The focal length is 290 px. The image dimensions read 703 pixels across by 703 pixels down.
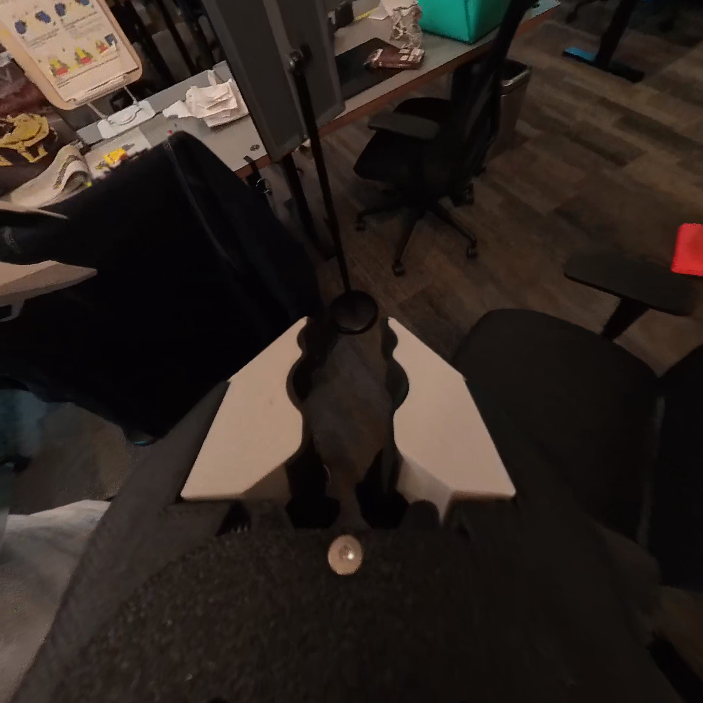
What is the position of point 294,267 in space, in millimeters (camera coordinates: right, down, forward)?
(-138, -204, 717)

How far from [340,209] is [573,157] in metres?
1.382

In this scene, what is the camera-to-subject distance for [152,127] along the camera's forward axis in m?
1.146

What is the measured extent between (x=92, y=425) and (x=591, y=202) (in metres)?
2.766

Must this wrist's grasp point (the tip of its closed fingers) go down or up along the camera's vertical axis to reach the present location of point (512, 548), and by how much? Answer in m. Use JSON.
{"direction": "down", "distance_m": 0.051}

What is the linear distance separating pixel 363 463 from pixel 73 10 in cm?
181.7

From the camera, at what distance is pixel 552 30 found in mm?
2274

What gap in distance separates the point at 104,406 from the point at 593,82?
316.4 centimetres

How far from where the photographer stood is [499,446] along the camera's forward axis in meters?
0.073

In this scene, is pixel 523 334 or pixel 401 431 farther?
pixel 523 334

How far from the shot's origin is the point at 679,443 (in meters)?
0.585

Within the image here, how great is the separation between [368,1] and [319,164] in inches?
49.56

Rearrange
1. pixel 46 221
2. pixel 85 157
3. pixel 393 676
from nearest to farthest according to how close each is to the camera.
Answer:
pixel 393 676 → pixel 46 221 → pixel 85 157

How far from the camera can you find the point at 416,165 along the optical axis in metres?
1.086

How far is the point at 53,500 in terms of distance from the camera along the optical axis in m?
1.288

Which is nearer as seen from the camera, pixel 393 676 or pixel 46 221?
pixel 393 676

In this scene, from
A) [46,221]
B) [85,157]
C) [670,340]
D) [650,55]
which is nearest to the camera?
[46,221]

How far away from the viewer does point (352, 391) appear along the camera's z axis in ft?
4.335

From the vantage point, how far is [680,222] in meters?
1.433

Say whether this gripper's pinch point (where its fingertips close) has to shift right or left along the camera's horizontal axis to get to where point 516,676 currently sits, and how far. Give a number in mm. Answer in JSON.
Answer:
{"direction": "right", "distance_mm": 22}

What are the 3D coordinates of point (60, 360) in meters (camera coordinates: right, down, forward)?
(-0.540, 0.016, 0.549)

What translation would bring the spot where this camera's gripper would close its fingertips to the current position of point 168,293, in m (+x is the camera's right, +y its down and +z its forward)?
(-0.365, -0.100, 0.437)

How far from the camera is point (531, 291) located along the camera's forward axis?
4.584ft

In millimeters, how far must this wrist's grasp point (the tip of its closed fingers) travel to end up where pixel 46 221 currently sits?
254

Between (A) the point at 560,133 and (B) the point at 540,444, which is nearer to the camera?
(B) the point at 540,444

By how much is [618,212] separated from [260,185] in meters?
1.757

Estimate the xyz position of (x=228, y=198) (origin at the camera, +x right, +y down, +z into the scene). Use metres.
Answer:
(-0.222, -0.276, 0.532)
